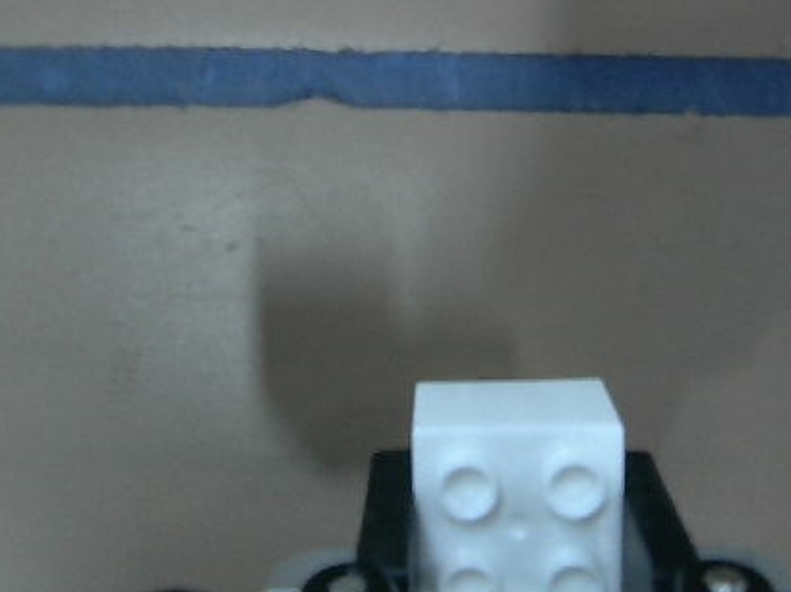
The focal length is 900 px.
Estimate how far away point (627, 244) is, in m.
0.162
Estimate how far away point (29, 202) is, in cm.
16.1
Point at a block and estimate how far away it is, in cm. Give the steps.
Position in the image: (517, 459)
Endpoints: (414, 501), (621, 501)
Apparent span = 621 - 414 = 207 px
Real span ~ 3.2 cm
Distance from the camera = focal length * real span / apparent span = 900 * 3.2 / 207 = 13.9 cm
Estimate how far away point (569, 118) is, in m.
0.159
